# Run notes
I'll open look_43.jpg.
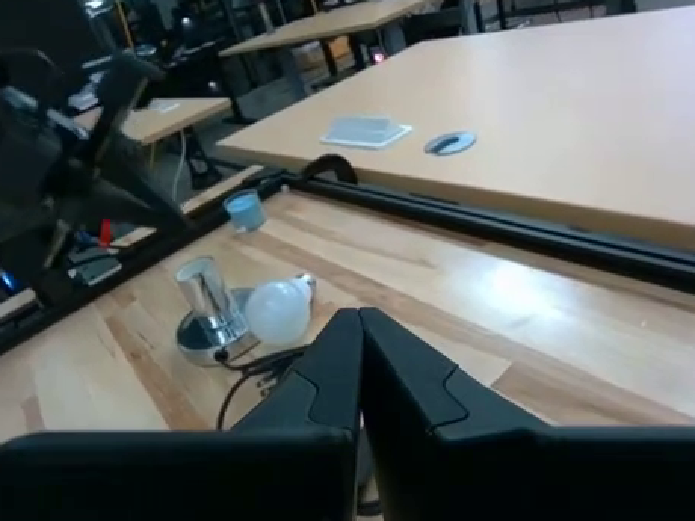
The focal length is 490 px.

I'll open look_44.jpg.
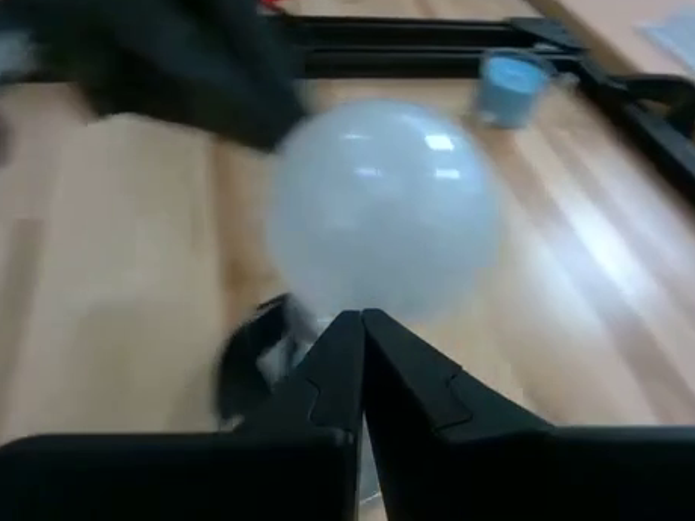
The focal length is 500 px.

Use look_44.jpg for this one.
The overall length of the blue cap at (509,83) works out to 64 mm.
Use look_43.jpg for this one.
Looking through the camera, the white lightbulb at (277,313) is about 429 mm away.
